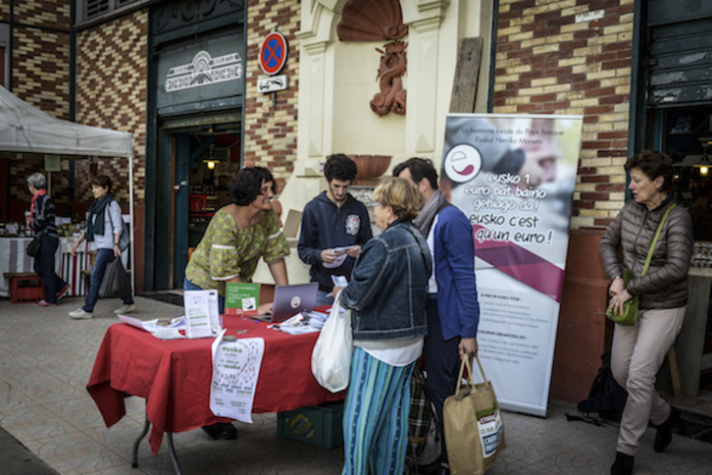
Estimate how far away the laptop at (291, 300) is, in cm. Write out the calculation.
Endpoints: (273, 302), (316, 302)
Actual size ≈ 25.7 cm
Apparent size = 316 − 273 = 43 px
Focal length ≈ 640 px
Distance from the camera = focal length × actual size / apparent size = 640 × 25.7 / 43 = 382.5 cm
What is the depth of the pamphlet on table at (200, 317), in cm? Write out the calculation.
Endpoints: (202, 290), (202, 337)
Actual size ≈ 25.3 cm
Apparent size = 337 − 290 = 47 px
Distance from the camera = focal length × actual size / apparent size = 640 × 25.3 / 47 = 344.5 cm
